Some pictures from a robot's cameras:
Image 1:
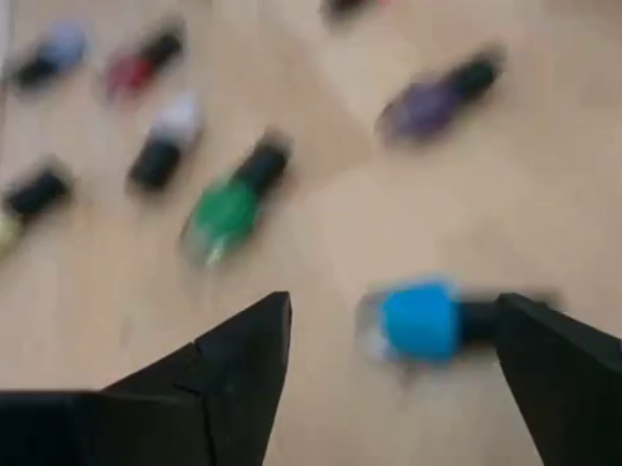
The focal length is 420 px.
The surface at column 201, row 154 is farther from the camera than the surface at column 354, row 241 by 5 cm.
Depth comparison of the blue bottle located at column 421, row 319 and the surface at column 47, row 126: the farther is the surface at column 47, row 126.
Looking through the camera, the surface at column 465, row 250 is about 15 cm away.
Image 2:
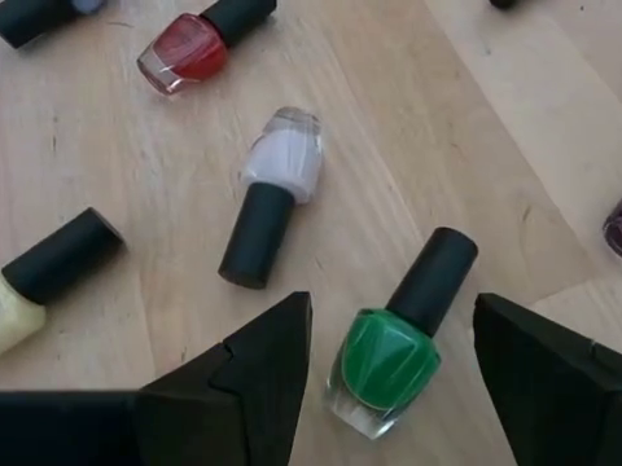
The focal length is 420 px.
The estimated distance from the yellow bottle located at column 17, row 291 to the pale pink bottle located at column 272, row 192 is 8 cm.
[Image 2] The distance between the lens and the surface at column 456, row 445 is 11 cm.
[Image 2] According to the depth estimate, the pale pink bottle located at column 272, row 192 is 14 cm from the camera.
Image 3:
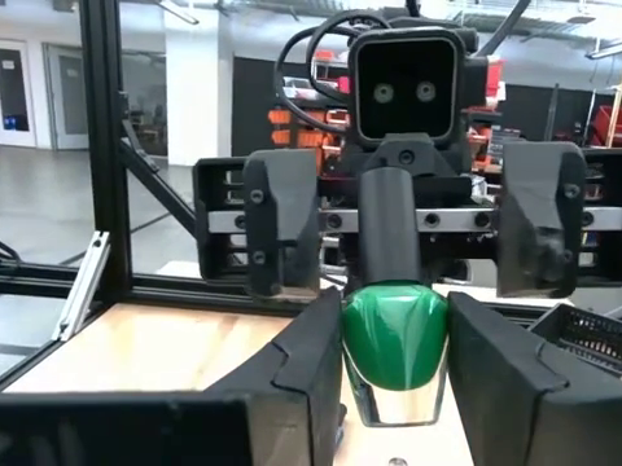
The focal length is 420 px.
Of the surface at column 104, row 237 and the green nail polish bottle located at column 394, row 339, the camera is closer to the green nail polish bottle located at column 394, row 339.
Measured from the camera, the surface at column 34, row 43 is 448 cm away.
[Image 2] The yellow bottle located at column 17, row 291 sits 13 cm from the camera.
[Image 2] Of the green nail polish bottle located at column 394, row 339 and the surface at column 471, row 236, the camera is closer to the green nail polish bottle located at column 394, row 339.
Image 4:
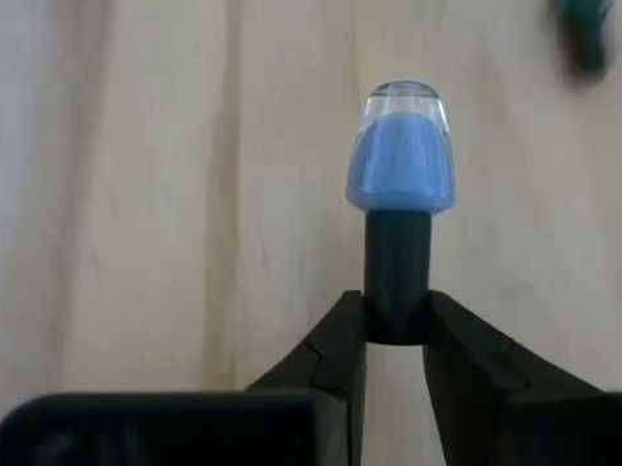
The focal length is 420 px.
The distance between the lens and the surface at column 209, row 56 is 16 cm.
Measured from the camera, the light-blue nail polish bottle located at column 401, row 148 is 10 cm away.
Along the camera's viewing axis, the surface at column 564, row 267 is 14 cm out.
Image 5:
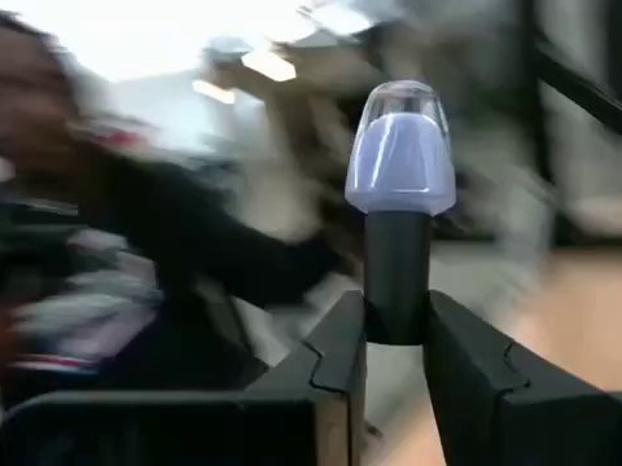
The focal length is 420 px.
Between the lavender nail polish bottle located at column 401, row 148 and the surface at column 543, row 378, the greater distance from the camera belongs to the lavender nail polish bottle located at column 401, row 148.
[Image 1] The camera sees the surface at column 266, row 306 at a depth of 10 cm.
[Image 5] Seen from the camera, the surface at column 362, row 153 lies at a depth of 10 cm.
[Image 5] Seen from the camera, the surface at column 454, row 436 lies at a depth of 8 cm.
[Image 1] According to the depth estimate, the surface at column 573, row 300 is 13 cm from the camera.
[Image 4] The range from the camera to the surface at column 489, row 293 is 14 cm.
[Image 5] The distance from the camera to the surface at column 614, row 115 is 39 cm.
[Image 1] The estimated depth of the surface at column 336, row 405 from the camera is 13 cm.
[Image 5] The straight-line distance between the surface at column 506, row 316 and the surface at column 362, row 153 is 43 cm.
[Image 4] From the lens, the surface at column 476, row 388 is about 6 cm away.
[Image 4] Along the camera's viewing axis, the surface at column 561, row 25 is 18 cm out.
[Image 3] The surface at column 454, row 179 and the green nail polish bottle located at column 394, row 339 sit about 11 cm from each other.
